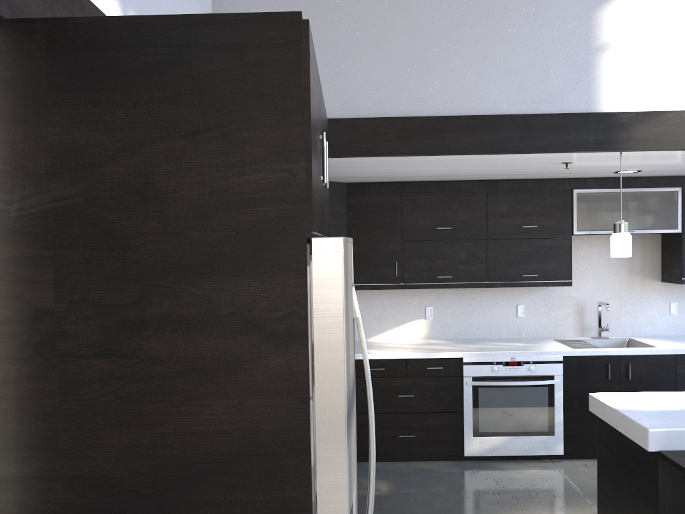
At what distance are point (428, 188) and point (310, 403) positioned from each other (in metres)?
4.06

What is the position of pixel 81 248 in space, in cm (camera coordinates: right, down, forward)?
(-49, -3, 113)

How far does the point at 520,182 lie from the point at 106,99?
14.3 ft

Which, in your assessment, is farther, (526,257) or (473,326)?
(473,326)

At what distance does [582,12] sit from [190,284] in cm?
272

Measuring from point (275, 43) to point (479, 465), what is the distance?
14.0ft

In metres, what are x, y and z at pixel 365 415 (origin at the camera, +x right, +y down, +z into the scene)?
(0.18, 1.19, 4.74)

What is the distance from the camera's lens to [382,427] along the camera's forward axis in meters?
4.74

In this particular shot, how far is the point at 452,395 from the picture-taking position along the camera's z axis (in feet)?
15.5

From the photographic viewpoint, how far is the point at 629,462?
2.74 m

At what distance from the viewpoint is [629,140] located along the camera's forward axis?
9.77 feet

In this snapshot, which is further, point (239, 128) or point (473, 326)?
point (473, 326)

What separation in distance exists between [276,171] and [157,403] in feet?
1.63

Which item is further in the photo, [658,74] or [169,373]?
[658,74]

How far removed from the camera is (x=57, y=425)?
3.73 feet

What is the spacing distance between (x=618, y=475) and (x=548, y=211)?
8.63 ft

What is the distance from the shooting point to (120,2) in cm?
180

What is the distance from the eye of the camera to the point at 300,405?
3.71 ft

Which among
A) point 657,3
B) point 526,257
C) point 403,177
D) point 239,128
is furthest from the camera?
point 526,257

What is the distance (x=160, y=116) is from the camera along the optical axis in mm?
1115

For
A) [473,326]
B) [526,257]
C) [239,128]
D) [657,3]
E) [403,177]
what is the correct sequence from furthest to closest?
[473,326], [526,257], [403,177], [657,3], [239,128]

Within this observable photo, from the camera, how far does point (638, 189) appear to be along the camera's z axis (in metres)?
4.98

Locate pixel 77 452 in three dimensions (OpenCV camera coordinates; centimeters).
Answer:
(-51, 36, 114)
